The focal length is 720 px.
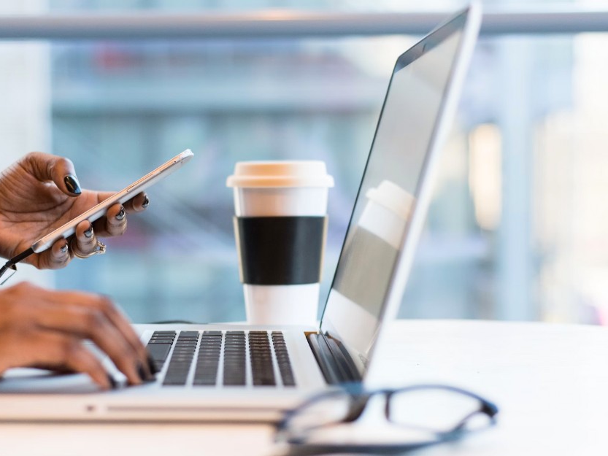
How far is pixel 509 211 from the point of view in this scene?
2021mm

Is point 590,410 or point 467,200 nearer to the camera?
point 590,410

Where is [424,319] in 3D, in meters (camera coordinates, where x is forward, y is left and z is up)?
(0.82, -0.14, -0.10)

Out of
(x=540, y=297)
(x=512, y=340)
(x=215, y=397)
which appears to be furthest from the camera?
(x=540, y=297)

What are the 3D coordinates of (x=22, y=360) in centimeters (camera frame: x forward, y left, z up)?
(38, 15, -7)

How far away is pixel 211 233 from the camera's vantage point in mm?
2287

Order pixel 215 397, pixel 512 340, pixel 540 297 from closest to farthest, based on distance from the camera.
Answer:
pixel 215 397 < pixel 512 340 < pixel 540 297

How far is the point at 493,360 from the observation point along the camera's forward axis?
59 cm

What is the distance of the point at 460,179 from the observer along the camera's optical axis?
2387 millimetres

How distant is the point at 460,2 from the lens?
1857 millimetres

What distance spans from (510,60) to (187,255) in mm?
1185

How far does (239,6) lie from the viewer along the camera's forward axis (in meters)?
2.15

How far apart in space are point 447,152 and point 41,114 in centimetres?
128

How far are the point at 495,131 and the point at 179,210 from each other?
1.02 meters

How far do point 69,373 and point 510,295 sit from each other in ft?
5.89

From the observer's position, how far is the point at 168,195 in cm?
230

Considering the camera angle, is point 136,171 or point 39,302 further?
point 136,171

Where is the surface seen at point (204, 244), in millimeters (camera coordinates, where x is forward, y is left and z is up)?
(2309, 322, -54)

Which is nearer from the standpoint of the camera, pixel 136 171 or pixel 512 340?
pixel 512 340

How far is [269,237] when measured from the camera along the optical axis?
2.52ft

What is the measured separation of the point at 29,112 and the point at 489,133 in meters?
1.43

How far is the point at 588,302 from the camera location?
7.52 feet

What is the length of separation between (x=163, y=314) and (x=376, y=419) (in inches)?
89.1
